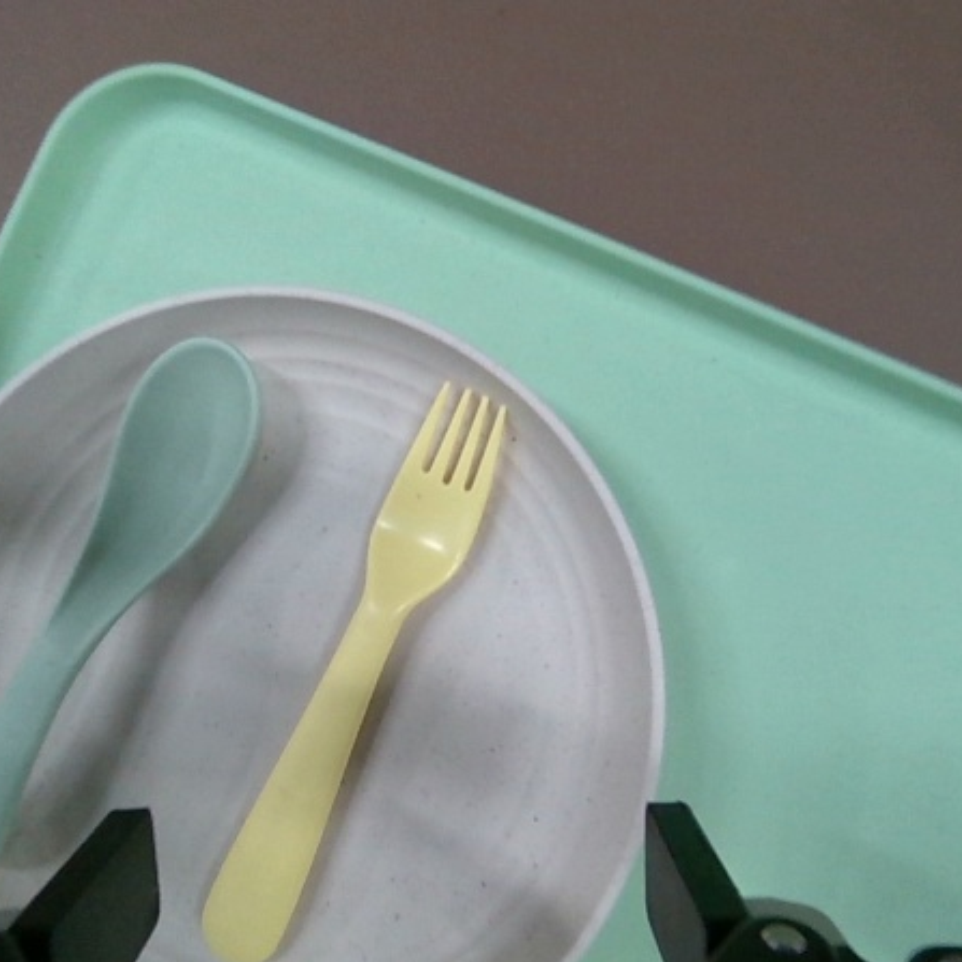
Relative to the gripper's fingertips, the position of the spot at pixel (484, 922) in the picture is lower.
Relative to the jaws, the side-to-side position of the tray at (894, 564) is 123 millimetres to the right.
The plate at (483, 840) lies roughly 58 millimetres from the fingertips.
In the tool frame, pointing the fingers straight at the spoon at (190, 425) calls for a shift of 58 millimetres to the left and 78 millimetres up.
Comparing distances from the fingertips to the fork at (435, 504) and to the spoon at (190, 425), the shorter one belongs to the fork.
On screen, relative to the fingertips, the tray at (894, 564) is higher.
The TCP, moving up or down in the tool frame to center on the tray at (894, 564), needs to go 42 millimetres up.
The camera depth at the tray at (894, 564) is 211 millimetres.
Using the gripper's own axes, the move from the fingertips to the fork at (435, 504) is 6 millimetres to the right, 57 millimetres up and 57 millimetres forward.
